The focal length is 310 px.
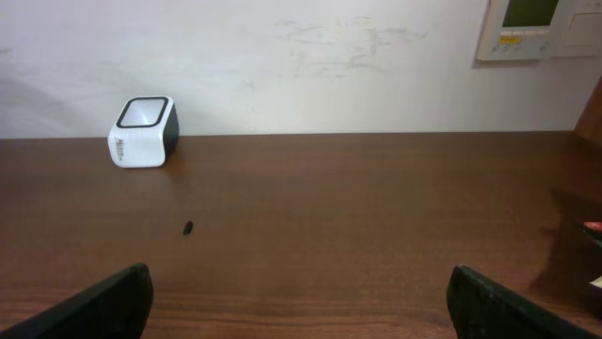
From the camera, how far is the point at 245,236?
14.21 inches

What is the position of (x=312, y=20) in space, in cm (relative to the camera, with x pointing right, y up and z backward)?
(2.5, 25.6, -52.6)

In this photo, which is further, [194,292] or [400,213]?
[400,213]

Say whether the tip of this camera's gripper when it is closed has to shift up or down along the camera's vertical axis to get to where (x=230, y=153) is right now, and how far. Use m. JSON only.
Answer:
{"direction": "up", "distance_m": 0.061}

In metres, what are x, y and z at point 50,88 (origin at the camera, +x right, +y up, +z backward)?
(-0.489, 0.157, -0.595)

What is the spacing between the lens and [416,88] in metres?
0.579

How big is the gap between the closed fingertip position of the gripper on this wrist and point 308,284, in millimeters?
220

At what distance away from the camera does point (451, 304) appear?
3.66 inches

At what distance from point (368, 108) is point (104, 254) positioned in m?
0.491

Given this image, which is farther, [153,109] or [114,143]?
[153,109]

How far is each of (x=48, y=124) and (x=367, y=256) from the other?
2.280 ft

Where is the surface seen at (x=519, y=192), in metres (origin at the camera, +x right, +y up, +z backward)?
(0.314, -0.034, -0.429)

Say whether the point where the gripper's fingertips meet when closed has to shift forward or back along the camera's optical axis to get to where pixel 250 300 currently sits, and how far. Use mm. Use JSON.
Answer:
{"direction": "forward", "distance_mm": 190}

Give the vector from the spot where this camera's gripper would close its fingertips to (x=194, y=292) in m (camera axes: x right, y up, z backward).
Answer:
(-0.101, -0.085, -0.200)

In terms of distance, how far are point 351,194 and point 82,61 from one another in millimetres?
554

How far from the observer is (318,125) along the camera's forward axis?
0.621m

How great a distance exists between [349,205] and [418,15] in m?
0.356

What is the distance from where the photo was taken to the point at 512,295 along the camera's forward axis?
0.072 metres

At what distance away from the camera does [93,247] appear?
1.151ft

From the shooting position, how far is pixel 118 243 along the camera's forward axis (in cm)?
35.6

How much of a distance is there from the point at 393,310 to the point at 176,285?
0.209 m

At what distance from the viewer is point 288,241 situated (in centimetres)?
35.3

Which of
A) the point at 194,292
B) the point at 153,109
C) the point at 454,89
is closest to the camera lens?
the point at 194,292

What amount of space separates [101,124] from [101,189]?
24.0 centimetres

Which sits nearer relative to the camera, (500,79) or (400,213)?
(400,213)

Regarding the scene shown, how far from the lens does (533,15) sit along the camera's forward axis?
50.0cm

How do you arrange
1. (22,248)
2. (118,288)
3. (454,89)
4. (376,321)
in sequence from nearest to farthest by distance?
1. (118,288)
2. (376,321)
3. (22,248)
4. (454,89)
